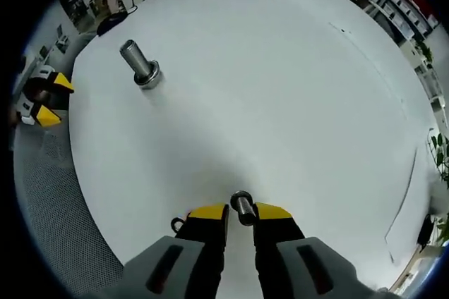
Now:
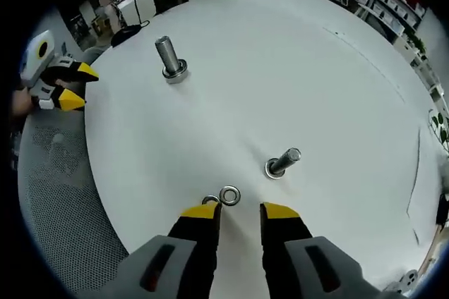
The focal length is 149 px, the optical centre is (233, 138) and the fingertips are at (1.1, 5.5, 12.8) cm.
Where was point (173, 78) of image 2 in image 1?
[145, 85]
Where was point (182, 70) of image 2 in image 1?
[154, 74]
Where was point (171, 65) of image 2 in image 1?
[142, 70]
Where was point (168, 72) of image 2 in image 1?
[139, 78]
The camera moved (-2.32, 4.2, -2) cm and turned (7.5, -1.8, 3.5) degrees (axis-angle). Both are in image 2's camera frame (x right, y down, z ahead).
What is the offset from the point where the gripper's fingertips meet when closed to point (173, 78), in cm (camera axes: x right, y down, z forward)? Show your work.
Match in image 1: (145, 85)
Lens distortion: large, but it has little effect on this depth
Corrected for the turn = (145, 85) rotated by (-7.5, 1.8, -3.5) degrees = (152, 112)
Shift in y = 112 - 78 = 34 px
Pixels from centre = 112 - 138 = -26 px
Depth = (focal length * move down - pixels from centre * move ahead) / shift = (149 * 4.2 - (-26) * (-2)) / 34 = (625.8 - 52) / 34 = 573.8 / 34 = 16.9 cm
Right of the camera: about -7.7 cm
Down from the camera: about -7.7 cm
Offset = (right, down, depth) - fingertips = (-7.7, -7.7, 16.9) - (1.1, 5.5, 12.8) = (-8.8, -13.2, 4.1) cm
Between the fingers? no
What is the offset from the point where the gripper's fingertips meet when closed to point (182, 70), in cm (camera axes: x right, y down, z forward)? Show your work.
Match in image 1: (154, 74)
Lens distortion: large, but it has little effect on this depth
Corrected for the turn = (154, 74) rotated by (-7.5, 1.8, -3.5) degrees = (160, 101)
Shift in y = 101 - 70 = 31 px
Pixels from centre = 101 - 138 = -37 px
Depth = (focal length * move down - pixels from centre * move ahead) / shift = (149 * 4.2 - (-37) * (-2)) / 31 = (625.8 - 74) / 31 = 551.8 / 31 = 17.8 cm
Right of the camera: about -6.9 cm
Down from the camera: about -9.3 cm
Offset = (right, down, depth) - fingertips = (-6.9, -9.3, 17.8) - (1.1, 5.5, 12.8) = (-8.0, -14.8, 5.0) cm
Between the fingers? no
